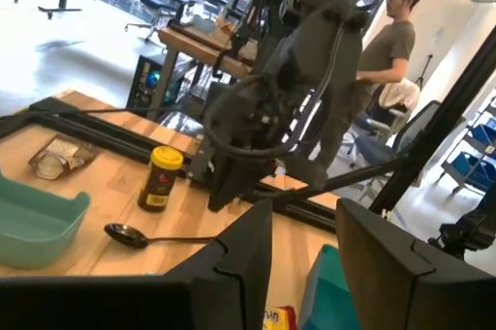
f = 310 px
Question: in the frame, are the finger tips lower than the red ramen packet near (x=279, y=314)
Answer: no

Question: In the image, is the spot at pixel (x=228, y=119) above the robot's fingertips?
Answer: yes

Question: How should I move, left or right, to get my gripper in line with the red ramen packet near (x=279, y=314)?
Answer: left

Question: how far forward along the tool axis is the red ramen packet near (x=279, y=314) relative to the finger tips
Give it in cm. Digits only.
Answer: 22.4

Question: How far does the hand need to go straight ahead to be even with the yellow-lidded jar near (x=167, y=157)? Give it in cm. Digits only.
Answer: 37.6

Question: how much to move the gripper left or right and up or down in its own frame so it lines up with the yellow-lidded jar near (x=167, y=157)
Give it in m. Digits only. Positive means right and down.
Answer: [-0.193, 0.114]

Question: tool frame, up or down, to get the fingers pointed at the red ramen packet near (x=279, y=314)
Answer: down

